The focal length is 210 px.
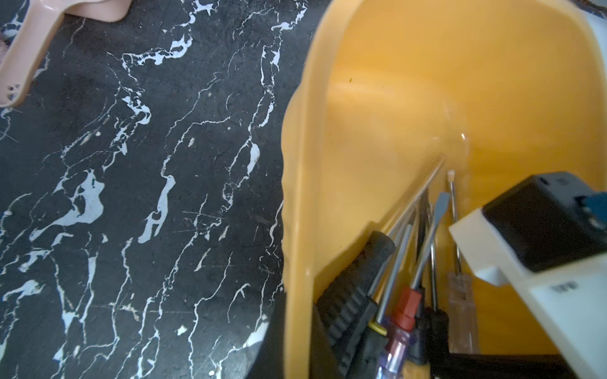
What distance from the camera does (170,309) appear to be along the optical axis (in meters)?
0.15

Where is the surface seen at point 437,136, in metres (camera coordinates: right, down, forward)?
(0.095, -0.032, 0.146)

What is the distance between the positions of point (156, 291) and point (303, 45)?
0.796ft

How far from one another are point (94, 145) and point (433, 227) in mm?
265

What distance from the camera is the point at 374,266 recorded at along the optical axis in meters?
0.13

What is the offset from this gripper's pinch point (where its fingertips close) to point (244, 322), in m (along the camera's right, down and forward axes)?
(-0.040, 0.043, 0.060)

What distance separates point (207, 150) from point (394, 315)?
0.18m

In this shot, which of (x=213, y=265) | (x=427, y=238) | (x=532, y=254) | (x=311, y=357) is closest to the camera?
(x=311, y=357)

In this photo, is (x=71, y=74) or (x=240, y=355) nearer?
(x=240, y=355)

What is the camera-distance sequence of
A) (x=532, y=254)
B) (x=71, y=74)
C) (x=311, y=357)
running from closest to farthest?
(x=311, y=357) < (x=532, y=254) < (x=71, y=74)

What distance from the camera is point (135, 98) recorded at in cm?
18.6

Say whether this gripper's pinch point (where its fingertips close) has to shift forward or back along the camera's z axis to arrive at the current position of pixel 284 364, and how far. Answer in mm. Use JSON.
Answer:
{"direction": "back", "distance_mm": 37}

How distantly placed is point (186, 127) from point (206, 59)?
0.07 meters

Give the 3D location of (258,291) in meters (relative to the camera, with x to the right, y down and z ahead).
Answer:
(-0.030, 0.075, 0.161)

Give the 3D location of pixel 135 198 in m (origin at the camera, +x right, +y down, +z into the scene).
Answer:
(-0.128, 0.009, 0.166)

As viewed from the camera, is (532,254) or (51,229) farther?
(51,229)

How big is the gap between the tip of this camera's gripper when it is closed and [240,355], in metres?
0.09

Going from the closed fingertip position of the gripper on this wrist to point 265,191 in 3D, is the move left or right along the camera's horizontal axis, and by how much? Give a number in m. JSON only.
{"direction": "left", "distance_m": 0.028}

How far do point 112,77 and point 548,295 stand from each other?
1.008ft

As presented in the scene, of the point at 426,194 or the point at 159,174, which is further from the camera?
the point at 159,174

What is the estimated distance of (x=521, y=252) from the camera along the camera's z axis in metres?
0.09

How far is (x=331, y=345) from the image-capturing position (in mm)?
109

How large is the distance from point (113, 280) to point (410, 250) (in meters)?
0.21

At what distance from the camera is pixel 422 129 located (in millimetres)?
144

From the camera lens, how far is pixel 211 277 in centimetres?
15.9

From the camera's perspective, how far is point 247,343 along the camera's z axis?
152 millimetres

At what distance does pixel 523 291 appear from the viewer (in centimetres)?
8.0
